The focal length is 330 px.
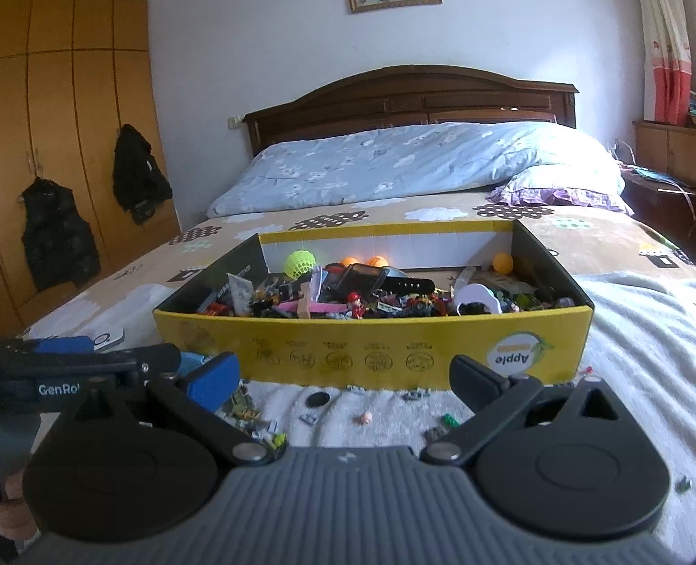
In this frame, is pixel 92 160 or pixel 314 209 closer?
pixel 314 209

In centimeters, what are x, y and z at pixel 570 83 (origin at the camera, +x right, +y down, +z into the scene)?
(134.3, -118.7, 139.3)

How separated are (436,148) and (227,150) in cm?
161.2

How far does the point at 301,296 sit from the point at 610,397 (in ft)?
1.11

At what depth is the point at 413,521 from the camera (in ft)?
0.13

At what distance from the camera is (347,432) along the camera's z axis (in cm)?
29.0

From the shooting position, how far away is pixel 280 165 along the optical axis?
159.7 centimetres

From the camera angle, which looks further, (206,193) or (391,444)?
(206,193)

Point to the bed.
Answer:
(640, 331)

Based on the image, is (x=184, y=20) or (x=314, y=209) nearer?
(x=314, y=209)

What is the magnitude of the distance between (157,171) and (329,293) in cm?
239.1

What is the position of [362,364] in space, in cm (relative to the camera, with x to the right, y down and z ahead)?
(1.4, 8.3, 33.1)

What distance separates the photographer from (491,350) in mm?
292

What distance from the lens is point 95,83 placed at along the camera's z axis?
1.55 metres

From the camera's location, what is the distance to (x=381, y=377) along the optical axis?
33.5 cm

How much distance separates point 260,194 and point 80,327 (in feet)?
3.45

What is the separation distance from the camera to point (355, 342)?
1.040 ft

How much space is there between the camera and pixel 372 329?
12.01 inches
